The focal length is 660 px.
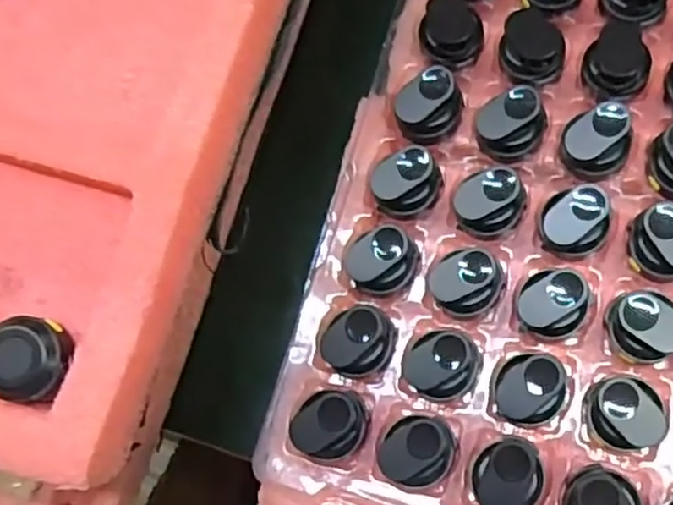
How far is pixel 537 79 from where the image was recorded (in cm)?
29.0

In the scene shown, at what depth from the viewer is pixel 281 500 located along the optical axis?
0.900 feet

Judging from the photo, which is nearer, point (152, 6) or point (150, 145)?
point (150, 145)

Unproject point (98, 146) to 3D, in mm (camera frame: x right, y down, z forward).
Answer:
(-83, -36, 259)

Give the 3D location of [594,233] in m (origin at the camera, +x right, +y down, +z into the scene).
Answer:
(0.109, -0.008, 0.263)

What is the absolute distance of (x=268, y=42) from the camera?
10.50 inches

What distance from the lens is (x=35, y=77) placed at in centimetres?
28.5

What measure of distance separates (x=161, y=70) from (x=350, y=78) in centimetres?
10.5

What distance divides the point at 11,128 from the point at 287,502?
0.179 meters

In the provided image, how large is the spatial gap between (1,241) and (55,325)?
46 millimetres

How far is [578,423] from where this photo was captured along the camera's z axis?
243 millimetres

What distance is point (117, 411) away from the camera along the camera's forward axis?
0.747 ft

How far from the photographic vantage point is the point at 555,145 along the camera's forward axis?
0.280 meters

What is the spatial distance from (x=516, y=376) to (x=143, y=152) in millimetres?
160

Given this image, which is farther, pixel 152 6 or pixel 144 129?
pixel 152 6

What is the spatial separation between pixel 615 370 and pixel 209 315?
19.1 centimetres

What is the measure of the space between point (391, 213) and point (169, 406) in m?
0.138

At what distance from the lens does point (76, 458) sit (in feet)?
0.724

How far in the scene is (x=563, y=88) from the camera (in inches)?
11.20

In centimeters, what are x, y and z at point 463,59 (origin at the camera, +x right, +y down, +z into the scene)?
(6.0, -8.6, 30.3)

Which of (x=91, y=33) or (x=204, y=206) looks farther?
(x=91, y=33)
